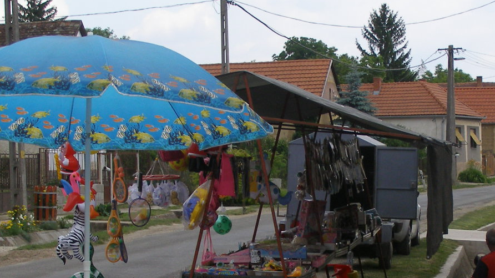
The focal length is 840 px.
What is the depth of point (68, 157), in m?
5.344
